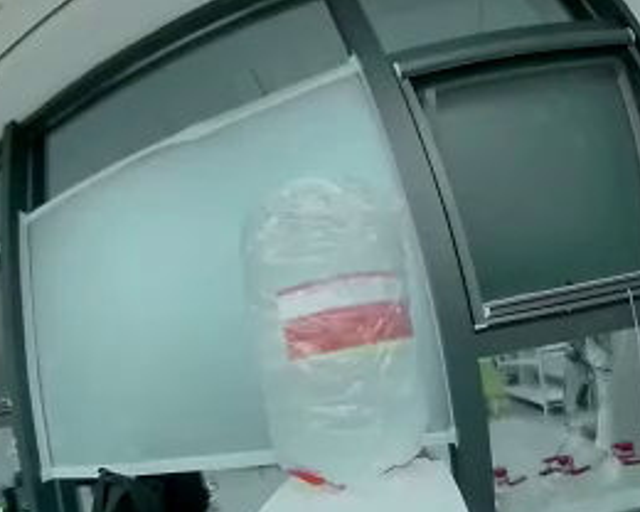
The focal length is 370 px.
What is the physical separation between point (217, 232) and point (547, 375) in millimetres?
1284

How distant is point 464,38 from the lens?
126.9cm

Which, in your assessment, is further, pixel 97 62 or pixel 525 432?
pixel 97 62

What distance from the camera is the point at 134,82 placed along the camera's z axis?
175.5 cm

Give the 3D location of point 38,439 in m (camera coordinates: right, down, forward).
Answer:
(-1.290, 0.810, 1.246)

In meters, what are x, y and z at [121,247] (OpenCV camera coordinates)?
(-0.815, -0.065, 1.423)

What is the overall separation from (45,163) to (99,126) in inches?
16.86

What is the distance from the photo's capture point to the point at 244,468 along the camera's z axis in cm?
118.5

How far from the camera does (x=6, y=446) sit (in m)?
1.379

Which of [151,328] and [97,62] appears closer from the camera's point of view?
[151,328]

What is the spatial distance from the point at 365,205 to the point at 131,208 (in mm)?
1250

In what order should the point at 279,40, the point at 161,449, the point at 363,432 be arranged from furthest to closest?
the point at 279,40 → the point at 161,449 → the point at 363,432

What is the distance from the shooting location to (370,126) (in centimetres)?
134.6

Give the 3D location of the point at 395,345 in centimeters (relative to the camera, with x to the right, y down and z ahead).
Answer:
(11.1, 12.5, 53.3)

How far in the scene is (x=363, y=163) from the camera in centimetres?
131.5

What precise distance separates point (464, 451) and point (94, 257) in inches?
62.01

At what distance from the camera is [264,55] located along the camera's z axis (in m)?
1.633

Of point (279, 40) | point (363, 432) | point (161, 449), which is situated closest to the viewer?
point (363, 432)

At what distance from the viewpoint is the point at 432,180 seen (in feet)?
3.743

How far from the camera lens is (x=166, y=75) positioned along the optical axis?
172.0 cm

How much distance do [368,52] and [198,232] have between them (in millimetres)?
880

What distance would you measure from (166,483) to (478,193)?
155.0 cm

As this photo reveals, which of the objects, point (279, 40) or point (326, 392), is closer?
point (326, 392)
